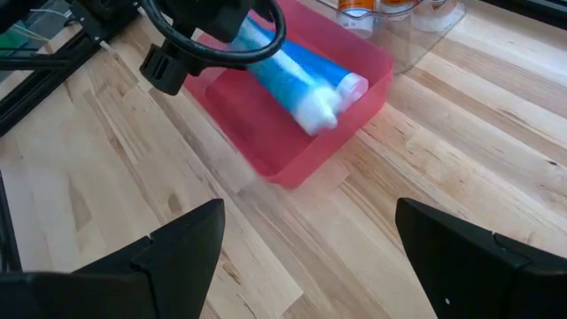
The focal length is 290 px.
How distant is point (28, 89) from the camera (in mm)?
602

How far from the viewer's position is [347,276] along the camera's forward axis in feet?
0.972

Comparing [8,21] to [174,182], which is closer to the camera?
[174,182]

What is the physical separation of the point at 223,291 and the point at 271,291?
58 mm

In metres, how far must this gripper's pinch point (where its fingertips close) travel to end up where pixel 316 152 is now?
0.211

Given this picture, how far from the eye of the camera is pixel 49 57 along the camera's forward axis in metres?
0.568

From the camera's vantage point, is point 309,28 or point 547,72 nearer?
point 547,72

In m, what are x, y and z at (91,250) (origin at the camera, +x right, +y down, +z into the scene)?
(-0.283, 0.131, 0.408)

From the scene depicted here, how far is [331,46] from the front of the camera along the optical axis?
38.4 centimetres

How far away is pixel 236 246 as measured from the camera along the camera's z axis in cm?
34.4

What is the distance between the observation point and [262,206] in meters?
0.354

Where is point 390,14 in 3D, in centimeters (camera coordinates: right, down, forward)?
(13.7, -19.6, 38.8)

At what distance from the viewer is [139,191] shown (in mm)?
423

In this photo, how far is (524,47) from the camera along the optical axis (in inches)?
12.96

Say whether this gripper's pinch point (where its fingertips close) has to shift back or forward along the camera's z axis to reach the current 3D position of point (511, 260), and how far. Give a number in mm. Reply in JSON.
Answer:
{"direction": "back", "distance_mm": 48}

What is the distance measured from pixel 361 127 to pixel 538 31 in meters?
0.228

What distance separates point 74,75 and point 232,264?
0.554m

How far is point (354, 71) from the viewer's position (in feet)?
1.245

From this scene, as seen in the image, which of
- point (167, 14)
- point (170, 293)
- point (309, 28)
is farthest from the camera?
point (309, 28)

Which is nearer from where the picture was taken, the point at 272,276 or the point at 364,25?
the point at 272,276

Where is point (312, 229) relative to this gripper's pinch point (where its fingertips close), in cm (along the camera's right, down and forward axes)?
(1.6, 6.1, 21.6)

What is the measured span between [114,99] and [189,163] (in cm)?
24.1

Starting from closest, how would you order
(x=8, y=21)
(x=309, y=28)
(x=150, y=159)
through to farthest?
(x=309, y=28) < (x=150, y=159) < (x=8, y=21)

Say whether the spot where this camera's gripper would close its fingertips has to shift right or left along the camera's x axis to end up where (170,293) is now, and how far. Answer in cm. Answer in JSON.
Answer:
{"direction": "left", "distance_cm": 3.8}

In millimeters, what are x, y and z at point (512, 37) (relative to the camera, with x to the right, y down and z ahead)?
(264, -144, 337)

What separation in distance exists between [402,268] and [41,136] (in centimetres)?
67.2

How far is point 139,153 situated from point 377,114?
0.363m
